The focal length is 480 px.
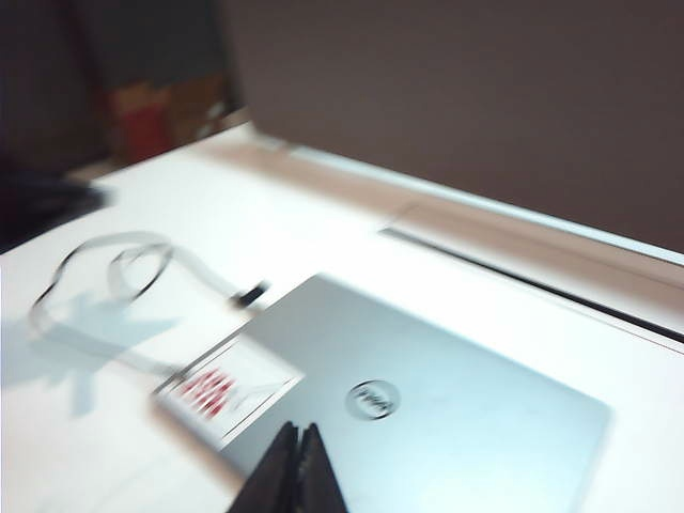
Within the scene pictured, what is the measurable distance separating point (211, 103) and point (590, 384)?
113.12 inches

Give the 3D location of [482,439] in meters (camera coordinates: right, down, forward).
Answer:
(0.104, 0.143, 0.377)

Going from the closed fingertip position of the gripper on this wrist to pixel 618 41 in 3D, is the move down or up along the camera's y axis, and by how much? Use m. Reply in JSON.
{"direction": "up", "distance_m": 0.250}

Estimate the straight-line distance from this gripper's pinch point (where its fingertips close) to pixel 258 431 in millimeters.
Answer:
319

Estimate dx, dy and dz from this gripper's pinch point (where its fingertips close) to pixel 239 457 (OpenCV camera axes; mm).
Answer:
(-74, 118, 277)

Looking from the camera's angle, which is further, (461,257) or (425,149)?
(425,149)

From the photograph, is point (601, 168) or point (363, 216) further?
point (363, 216)

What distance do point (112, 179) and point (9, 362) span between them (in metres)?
0.456

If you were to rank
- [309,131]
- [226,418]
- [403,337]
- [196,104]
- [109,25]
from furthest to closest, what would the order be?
[196,104], [109,25], [309,131], [403,337], [226,418]

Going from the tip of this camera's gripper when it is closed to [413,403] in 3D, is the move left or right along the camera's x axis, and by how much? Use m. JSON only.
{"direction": "right", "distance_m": 0.063}

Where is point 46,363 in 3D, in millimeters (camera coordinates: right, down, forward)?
(-304, 110, 491)

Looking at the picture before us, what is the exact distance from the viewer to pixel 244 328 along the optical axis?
1.618ft

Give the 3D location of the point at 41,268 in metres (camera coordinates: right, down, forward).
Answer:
(-0.400, 0.018, 0.636)

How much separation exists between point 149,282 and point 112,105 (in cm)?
228.7

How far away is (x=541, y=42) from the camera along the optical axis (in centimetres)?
53.0

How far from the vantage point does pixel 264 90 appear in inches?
33.92

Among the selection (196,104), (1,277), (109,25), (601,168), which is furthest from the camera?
(196,104)

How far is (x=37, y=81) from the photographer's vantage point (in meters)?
2.273

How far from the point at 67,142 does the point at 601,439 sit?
2.743 m

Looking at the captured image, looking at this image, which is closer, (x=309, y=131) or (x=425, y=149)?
(x=425, y=149)

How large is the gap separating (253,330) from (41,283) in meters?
0.313

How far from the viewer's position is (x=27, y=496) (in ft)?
1.216

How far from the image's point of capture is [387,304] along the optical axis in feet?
1.694

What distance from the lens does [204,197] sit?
31.26 inches

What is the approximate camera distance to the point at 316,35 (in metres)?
0.719

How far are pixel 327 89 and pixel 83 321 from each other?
18.83 inches

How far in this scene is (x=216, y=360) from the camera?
0.457m
